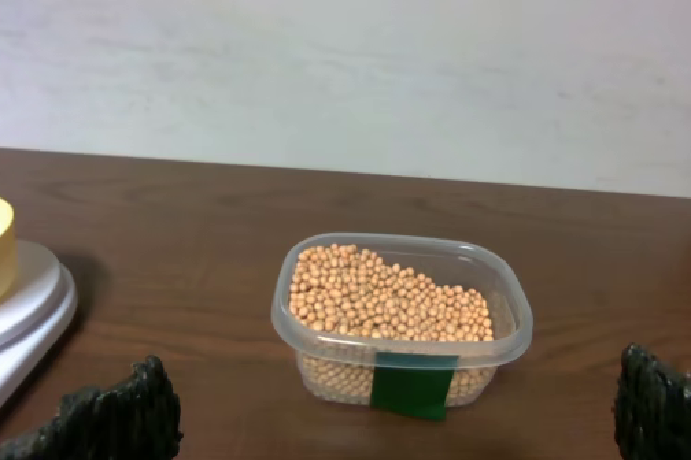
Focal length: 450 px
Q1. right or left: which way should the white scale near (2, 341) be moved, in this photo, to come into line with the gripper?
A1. right

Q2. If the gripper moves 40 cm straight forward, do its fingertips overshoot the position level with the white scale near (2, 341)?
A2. Yes.

